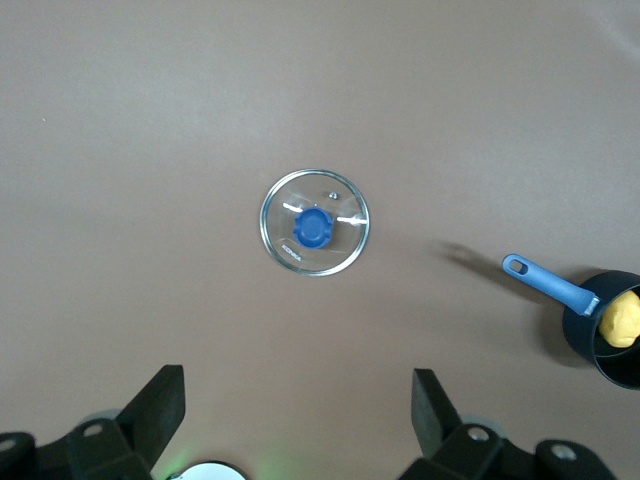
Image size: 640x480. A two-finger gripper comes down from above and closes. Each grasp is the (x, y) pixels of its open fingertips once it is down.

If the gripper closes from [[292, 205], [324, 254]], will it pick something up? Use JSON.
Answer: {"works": true}

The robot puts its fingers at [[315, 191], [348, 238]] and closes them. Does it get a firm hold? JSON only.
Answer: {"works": false, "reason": "slips"}

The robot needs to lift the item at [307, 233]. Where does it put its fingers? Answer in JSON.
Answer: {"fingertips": [[289, 219], [337, 232]]}

